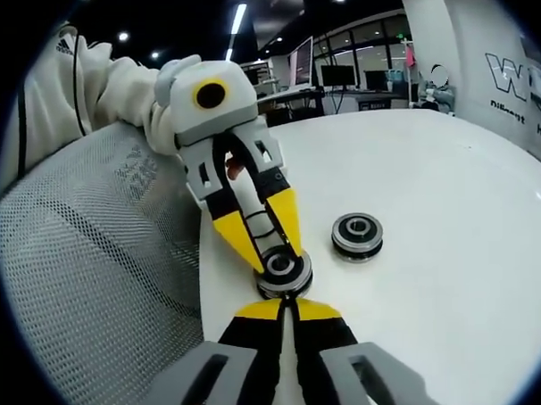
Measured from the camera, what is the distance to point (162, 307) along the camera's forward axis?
4.82 inches

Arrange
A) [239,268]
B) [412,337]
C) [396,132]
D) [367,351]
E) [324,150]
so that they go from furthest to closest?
1. [396,132]
2. [324,150]
3. [239,268]
4. [412,337]
5. [367,351]

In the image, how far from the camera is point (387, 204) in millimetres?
175

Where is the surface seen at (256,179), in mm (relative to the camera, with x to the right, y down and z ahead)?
(-10, -17, 141)

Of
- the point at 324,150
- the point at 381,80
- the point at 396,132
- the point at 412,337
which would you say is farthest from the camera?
the point at 381,80

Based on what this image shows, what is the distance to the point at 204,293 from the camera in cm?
13.9

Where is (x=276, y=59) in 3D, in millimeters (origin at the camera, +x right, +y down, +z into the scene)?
(83, -3838, 3986)

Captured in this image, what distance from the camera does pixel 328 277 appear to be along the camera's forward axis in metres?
0.13

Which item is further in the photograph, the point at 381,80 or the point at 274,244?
the point at 381,80

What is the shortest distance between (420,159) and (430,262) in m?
0.23

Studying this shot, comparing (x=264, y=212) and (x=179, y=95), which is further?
(x=264, y=212)

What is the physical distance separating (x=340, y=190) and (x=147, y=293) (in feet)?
0.76

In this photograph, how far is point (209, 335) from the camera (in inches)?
4.17

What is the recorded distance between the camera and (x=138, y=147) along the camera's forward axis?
0.717 ft

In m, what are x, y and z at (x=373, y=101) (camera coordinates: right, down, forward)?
(1.147, -1.175, 1.693)

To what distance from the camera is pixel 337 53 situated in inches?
126.09

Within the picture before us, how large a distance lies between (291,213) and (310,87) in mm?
732

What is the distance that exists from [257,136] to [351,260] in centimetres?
12.9

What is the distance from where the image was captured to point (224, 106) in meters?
0.14

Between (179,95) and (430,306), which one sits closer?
(430,306)

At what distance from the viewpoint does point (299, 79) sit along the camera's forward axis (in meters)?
0.75

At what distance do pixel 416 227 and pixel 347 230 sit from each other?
7.8 centimetres

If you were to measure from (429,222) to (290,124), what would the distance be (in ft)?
1.82
